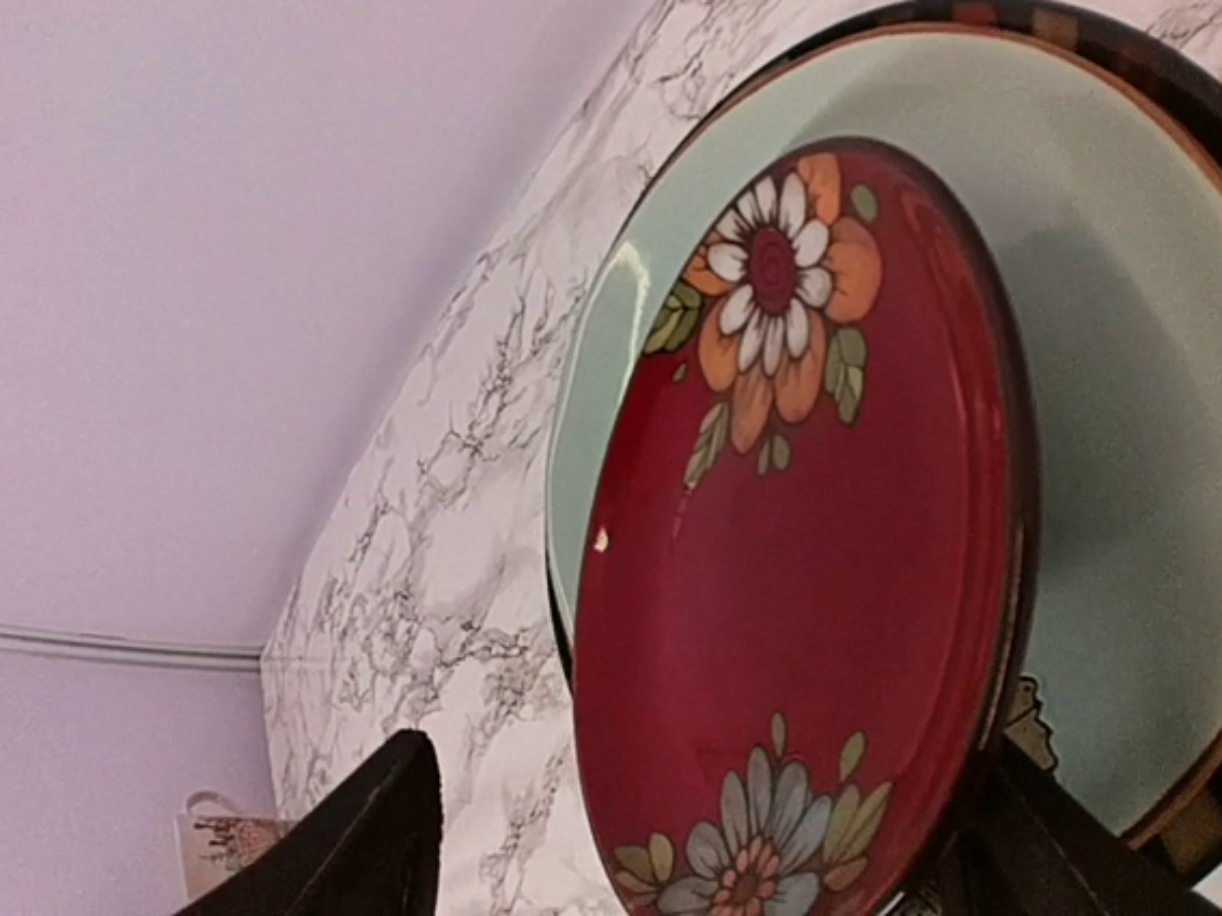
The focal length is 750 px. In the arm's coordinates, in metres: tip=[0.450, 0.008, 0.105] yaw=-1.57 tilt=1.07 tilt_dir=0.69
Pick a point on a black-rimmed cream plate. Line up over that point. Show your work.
Black-rimmed cream plate: pixel (1175, 442)
Where the gripper would land: (790, 747)
Error right in the picture ~ 0.058 m
Error up in the picture ~ 0.042 m
Picture right, in the arm's axes = (cos(yaw), sin(yaw)) = (cos(-1.57), sin(-1.57)) = (0.001, -1.000)
Picture up, in the arm's axes = (-sin(yaw), cos(yaw)) = (1.000, 0.001)
Move = error right * picture right + error up * picture up = 0.058 * (0.001, -1.000) + 0.042 * (1.000, 0.001) = (0.042, -0.058) m
New position = tip + move = (0.450, 0.008) + (0.042, -0.058) = (0.492, -0.050) m
Distance to move = sqrt(0.042**2 + (-0.058)**2) = 0.072 m
Lined up before moving (within 0.02 m)? 0.072 >= 0.02, so no
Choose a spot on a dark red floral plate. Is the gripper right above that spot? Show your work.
Dark red floral plate: pixel (809, 552)
Where the gripper would land: (790, 747)
Error right in the picture ~ 0.002 m
Error up in the picture ~ 0.032 m
Picture right, in the arm's axes = (cos(yaw), sin(yaw)) = (cos(-1.57), sin(-1.57)) = (0.001, -1.000)
Picture up, in the arm's axes = (-sin(yaw), cos(yaw)) = (1.000, 0.001)
Move = error right * picture right + error up * picture up = 0.002 * (0.001, -1.000) + 0.032 * (1.000, 0.001) = (0.032, -0.002) m
New position = tip + move = (0.450, 0.008) + (0.032, -0.002) = (0.482, 0.006) m
Distance to move = sqrt(0.032**2 + (-0.002)**2) = 0.032 m
Lined up (within 0.02 m)? 0.032 >= 0.02, so no
